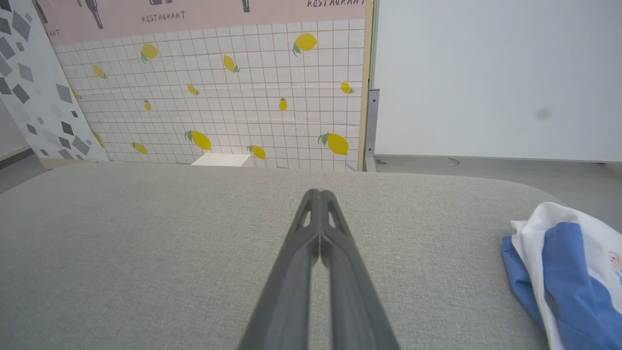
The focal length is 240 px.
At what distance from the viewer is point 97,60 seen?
0.950m

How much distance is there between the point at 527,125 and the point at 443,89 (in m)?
0.385

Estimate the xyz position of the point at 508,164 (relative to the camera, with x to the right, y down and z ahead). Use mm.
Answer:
(879, -46, 1056)

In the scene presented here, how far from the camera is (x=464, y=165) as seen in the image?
110.1cm

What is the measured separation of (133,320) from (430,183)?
1.395ft

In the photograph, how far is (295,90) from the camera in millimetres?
877

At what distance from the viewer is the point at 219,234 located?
0.305m

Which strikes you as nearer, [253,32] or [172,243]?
[172,243]

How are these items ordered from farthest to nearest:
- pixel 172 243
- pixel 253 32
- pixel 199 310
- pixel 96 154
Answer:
1. pixel 96 154
2. pixel 253 32
3. pixel 172 243
4. pixel 199 310

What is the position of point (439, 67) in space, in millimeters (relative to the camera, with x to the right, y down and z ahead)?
(495, -414, 917)

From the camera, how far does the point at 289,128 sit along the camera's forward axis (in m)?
0.959

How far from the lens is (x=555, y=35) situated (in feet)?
2.605

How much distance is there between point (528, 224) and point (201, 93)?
3.405 feet

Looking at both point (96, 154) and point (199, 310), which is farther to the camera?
point (96, 154)

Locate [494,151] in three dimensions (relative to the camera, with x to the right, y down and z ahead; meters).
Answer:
(0.802, -0.099, 1.039)

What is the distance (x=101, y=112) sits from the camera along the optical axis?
3.550ft

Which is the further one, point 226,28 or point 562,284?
point 226,28

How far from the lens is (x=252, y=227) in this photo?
315 millimetres

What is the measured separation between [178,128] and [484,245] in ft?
3.766

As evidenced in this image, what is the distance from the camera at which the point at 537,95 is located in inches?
35.34

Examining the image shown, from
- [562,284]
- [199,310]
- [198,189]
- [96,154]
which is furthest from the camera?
[96,154]

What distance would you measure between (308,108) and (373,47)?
35.0 cm

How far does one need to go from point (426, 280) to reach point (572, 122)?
3.943 ft
